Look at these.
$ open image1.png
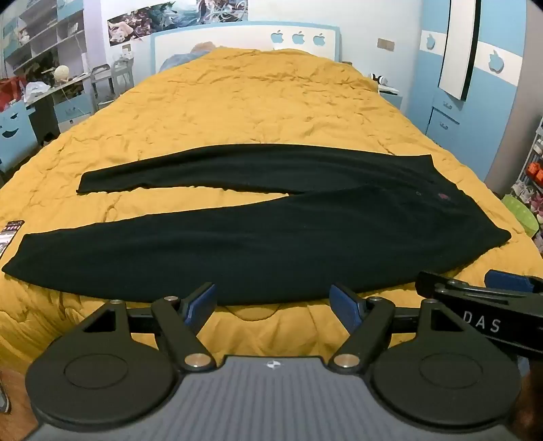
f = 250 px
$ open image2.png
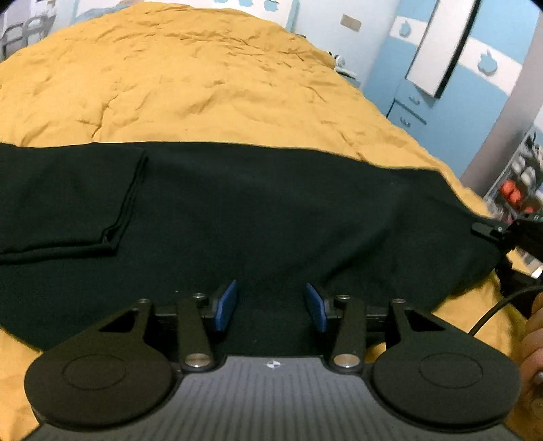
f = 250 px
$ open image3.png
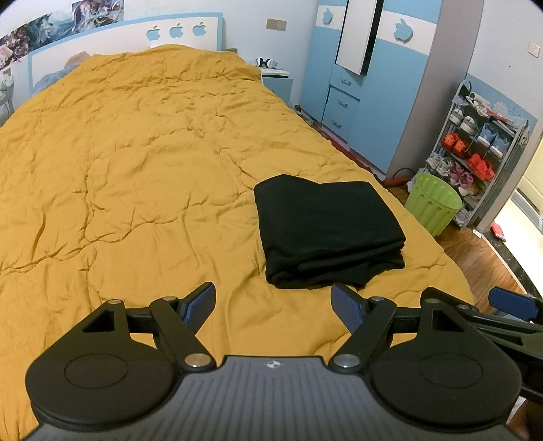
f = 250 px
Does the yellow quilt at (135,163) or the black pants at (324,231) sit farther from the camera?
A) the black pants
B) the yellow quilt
B) the yellow quilt
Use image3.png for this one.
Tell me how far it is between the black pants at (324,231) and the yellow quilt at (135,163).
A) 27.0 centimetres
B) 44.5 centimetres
B) 44.5 centimetres
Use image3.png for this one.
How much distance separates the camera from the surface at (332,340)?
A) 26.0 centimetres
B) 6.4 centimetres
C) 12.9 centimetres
A) 26.0 centimetres
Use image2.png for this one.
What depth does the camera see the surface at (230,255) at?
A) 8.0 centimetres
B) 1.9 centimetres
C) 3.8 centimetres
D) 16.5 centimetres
D) 16.5 centimetres
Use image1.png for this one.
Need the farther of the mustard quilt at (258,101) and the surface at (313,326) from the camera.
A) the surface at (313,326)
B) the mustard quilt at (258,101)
B) the mustard quilt at (258,101)
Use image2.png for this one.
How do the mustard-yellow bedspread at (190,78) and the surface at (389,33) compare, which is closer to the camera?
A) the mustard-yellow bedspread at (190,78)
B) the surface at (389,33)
A) the mustard-yellow bedspread at (190,78)
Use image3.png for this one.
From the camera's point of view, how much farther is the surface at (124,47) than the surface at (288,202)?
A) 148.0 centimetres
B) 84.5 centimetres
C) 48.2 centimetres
B) 84.5 centimetres
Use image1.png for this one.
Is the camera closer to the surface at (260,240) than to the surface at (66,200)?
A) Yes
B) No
A) Yes
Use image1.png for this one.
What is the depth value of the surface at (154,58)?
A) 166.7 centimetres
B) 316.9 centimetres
A) 166.7 centimetres
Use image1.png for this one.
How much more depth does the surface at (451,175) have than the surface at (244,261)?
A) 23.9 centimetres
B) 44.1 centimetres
A) 23.9 centimetres
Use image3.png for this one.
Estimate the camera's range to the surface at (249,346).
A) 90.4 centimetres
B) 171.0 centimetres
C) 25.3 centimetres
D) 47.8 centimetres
C) 25.3 centimetres
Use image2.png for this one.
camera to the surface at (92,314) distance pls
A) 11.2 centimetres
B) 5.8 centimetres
A) 11.2 centimetres
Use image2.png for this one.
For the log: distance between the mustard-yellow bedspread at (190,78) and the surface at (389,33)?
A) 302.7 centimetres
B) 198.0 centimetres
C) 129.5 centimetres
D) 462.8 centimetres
B) 198.0 centimetres
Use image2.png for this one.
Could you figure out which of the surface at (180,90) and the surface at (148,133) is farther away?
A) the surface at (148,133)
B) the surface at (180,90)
B) the surface at (180,90)
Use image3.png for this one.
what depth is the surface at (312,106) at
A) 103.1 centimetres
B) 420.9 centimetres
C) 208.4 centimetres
C) 208.4 centimetres
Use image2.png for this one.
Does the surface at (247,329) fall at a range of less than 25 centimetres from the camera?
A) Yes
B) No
A) Yes
